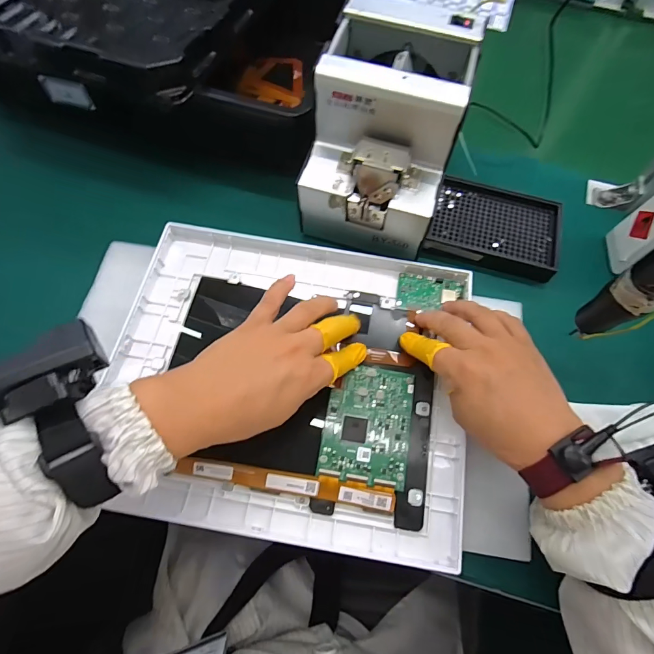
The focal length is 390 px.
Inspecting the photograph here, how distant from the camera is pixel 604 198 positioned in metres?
0.432

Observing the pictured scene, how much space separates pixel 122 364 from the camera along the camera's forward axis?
348 millimetres

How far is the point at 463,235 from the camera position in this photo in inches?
15.83

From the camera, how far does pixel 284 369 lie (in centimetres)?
27.1

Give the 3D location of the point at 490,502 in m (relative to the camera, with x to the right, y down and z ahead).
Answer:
(0.137, 0.144, 0.316)

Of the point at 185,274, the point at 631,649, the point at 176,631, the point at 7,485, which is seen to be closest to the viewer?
the point at 7,485

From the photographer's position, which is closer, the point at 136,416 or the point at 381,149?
the point at 136,416

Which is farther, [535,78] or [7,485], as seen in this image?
[535,78]

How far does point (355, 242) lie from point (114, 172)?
416 millimetres

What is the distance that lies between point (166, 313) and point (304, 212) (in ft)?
0.534

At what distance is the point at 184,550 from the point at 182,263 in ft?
1.210

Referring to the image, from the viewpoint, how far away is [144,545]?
66.6cm

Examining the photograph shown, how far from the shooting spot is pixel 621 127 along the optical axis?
25.81 inches

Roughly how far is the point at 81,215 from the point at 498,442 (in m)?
0.618

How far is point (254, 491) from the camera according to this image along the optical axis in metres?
0.309

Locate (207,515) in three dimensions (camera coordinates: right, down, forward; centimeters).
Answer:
(-9.0, 14.4, 30.3)

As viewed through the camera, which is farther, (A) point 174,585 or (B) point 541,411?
(A) point 174,585

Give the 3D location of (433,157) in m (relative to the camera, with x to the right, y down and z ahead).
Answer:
(0.096, -0.152, 0.339)

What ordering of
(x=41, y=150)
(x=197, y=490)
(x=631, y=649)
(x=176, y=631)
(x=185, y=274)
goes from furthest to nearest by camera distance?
(x=41, y=150) > (x=176, y=631) > (x=185, y=274) > (x=197, y=490) > (x=631, y=649)

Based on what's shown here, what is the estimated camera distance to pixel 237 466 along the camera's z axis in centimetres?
30.9

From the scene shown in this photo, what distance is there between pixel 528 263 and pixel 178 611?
530mm

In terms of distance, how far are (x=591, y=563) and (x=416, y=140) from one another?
32.9cm

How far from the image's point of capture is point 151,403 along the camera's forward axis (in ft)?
0.760
